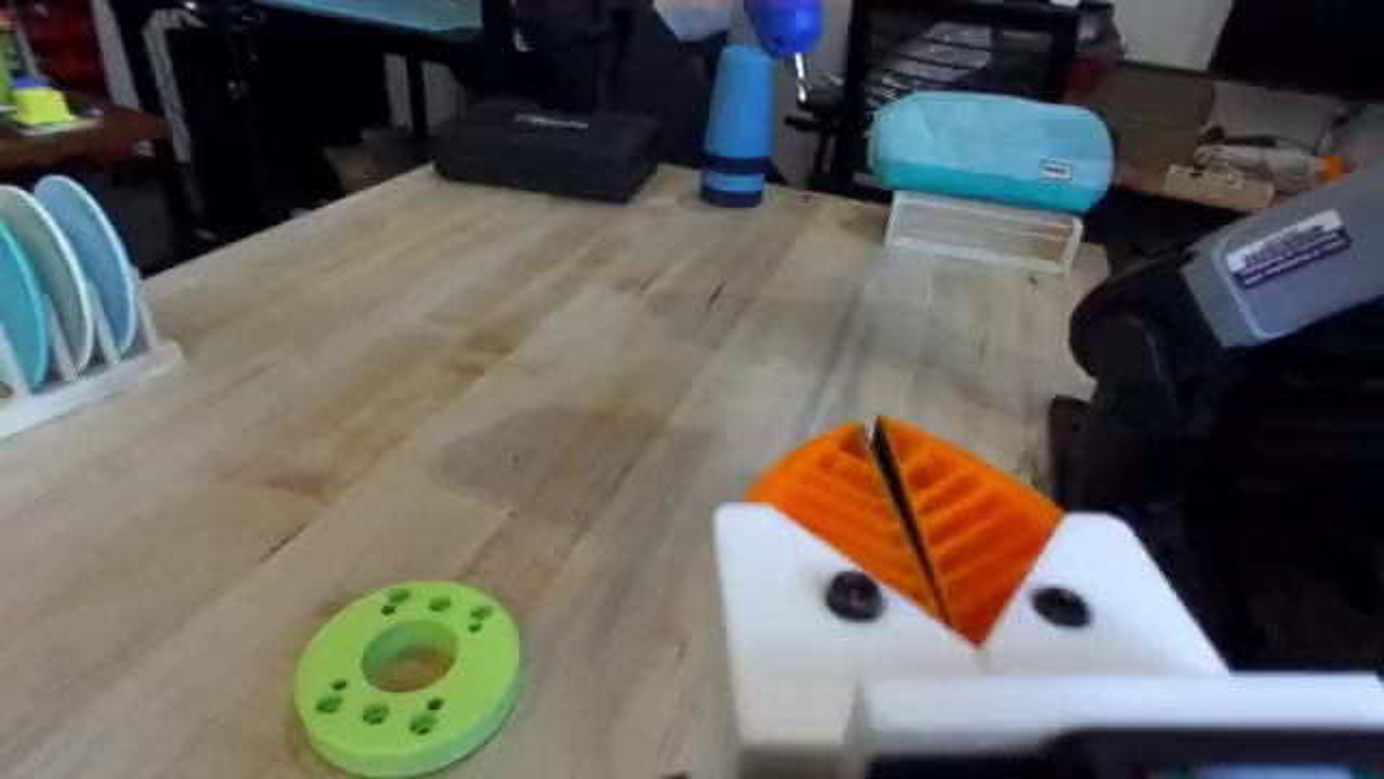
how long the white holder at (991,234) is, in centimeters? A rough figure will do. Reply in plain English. The actual length of the white holder at (991,234) is close to 19 cm.
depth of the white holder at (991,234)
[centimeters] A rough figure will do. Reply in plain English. The picture puts the white holder at (991,234) at a depth of 80 cm.
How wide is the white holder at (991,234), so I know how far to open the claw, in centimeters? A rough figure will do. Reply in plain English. The width across the white holder at (991,234) works out to 6 cm.
